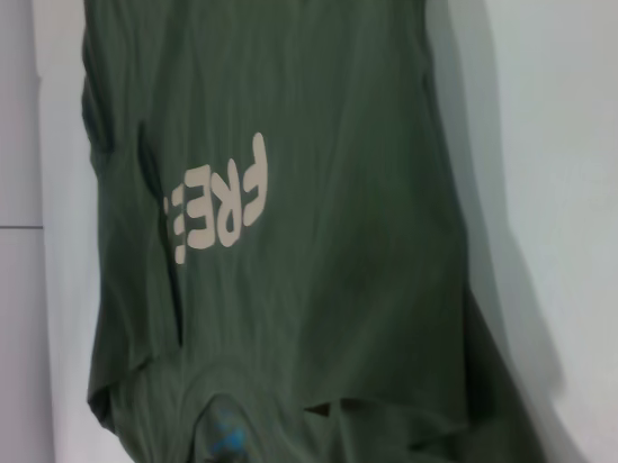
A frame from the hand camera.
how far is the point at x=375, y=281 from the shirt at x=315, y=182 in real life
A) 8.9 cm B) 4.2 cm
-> A
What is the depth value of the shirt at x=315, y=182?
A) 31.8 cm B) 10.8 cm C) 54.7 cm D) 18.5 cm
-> A
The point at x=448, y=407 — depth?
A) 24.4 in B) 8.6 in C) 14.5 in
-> B
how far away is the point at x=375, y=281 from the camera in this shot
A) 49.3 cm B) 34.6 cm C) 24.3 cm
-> C
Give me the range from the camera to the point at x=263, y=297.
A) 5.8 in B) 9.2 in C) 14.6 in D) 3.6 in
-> C
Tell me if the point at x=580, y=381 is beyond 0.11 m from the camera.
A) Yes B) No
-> A
